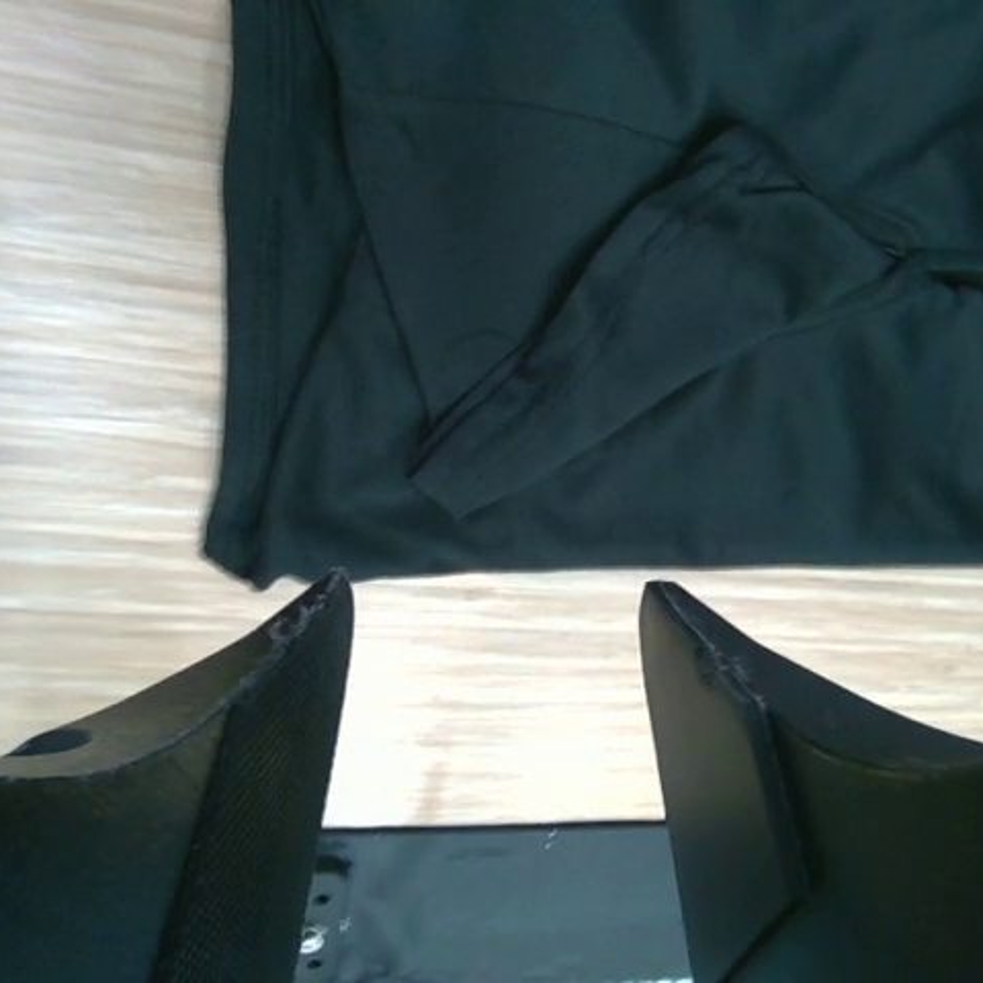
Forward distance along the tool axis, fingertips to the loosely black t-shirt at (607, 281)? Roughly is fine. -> 12 cm
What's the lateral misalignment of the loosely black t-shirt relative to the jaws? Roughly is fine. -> Right: 3 cm
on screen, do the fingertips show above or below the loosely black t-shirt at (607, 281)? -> Below
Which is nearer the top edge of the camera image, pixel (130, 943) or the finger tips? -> The finger tips
